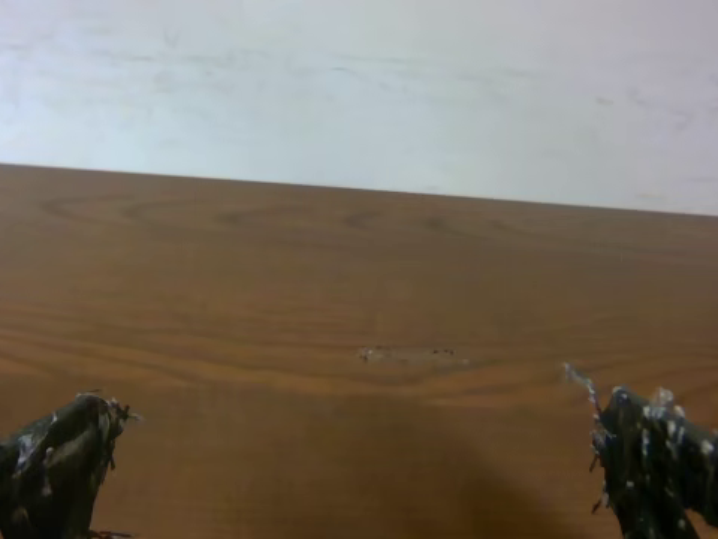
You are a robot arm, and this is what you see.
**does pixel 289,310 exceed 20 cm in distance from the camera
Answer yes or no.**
Yes.

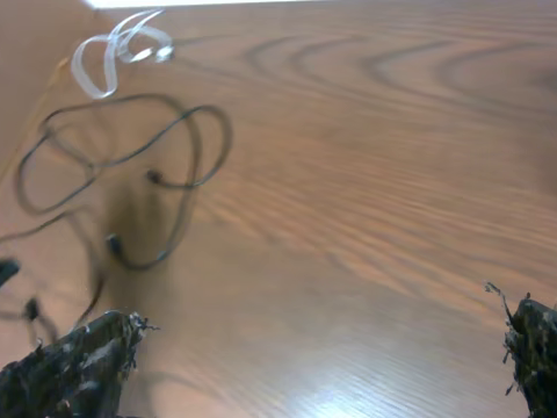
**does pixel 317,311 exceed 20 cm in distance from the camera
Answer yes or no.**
Yes.

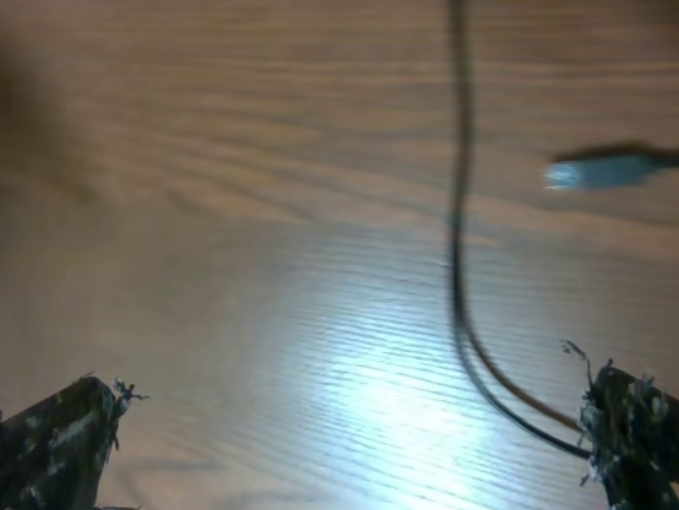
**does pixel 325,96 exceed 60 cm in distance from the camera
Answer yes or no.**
No.

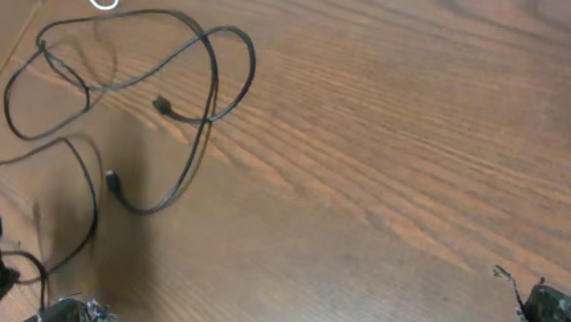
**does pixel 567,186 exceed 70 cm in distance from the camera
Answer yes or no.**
No.

